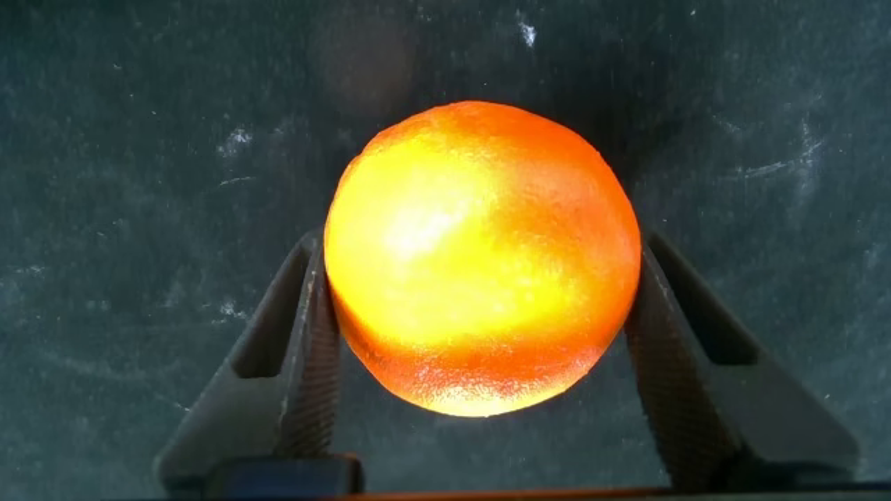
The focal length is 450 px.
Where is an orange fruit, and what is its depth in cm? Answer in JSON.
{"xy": [483, 234], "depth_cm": 8.1}
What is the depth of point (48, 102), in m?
0.112
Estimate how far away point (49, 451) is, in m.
0.162
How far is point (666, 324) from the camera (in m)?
0.086
